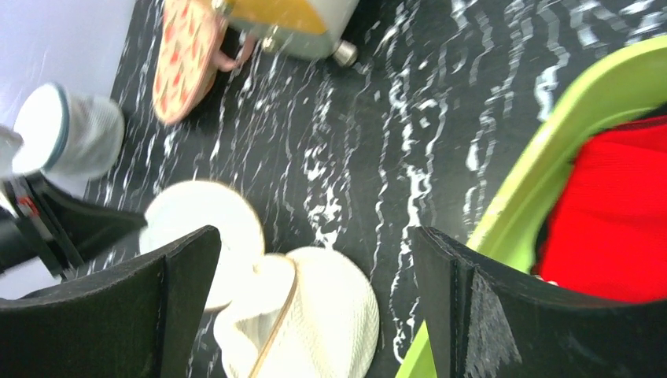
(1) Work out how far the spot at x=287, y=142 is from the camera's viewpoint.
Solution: Somewhere near 17.6 in.
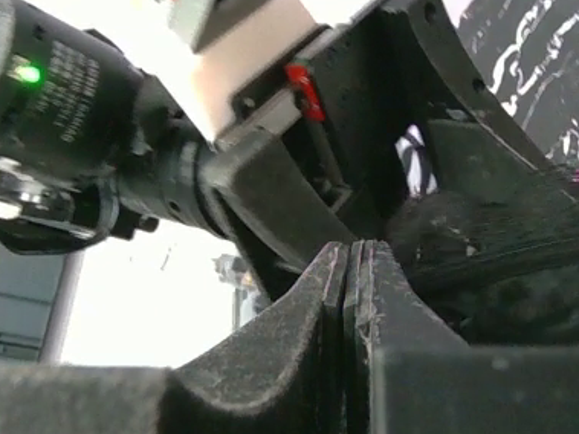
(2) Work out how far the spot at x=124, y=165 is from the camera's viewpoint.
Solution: Somewhere near 10.1 in.
